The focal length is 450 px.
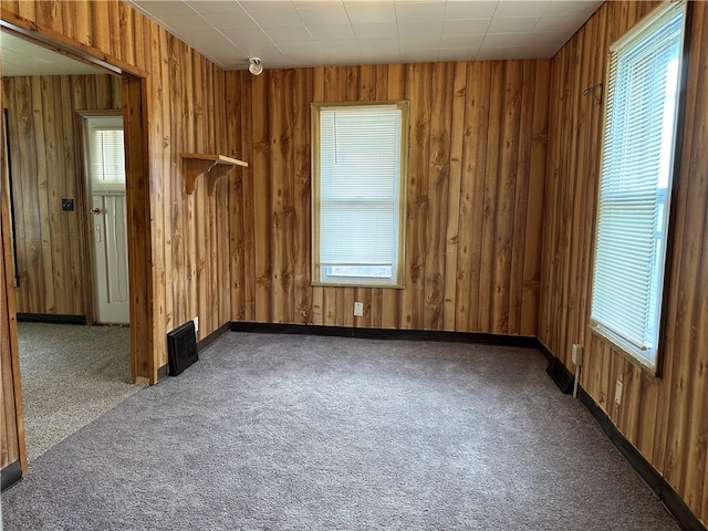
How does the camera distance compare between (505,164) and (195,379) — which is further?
(505,164)

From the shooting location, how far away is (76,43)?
7.59 ft

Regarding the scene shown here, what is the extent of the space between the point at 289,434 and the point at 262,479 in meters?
0.41

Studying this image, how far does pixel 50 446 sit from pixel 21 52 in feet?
10.5

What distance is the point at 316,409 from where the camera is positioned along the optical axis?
272 cm

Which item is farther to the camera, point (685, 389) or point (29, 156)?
point (29, 156)

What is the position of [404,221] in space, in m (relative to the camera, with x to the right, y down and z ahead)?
(0.45, -0.39, 4.04)

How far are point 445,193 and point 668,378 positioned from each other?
2.41 meters

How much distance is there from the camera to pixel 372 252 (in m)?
4.14

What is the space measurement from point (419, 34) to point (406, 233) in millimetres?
1597

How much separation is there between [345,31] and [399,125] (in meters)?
1.01

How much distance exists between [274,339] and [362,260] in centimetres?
108

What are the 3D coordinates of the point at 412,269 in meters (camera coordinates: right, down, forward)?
(0.53, 0.04, 4.09)

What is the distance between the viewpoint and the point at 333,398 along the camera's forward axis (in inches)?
114

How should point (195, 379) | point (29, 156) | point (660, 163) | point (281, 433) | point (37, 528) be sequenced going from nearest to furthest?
point (37, 528)
point (660, 163)
point (281, 433)
point (195, 379)
point (29, 156)

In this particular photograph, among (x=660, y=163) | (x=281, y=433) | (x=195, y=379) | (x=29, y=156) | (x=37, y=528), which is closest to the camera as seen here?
(x=37, y=528)

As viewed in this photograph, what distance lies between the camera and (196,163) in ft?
11.3

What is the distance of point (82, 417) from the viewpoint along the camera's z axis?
2.60 meters

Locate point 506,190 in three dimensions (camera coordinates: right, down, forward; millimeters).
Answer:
(1309, -643, 3883)

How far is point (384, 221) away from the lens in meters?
4.08

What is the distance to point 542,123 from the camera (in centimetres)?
378

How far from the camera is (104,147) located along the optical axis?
4.44m

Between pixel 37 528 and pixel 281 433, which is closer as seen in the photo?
pixel 37 528
